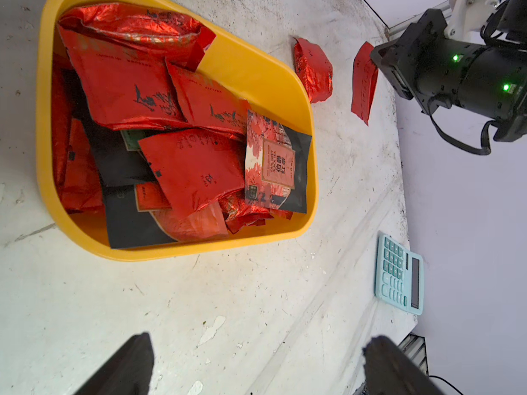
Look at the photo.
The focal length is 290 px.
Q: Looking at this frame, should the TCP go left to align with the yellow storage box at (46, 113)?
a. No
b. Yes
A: b. Yes
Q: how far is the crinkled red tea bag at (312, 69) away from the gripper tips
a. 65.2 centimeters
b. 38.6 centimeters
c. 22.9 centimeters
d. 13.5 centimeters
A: b. 38.6 centimeters
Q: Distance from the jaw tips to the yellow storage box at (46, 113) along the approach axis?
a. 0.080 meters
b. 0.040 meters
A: a. 0.080 meters
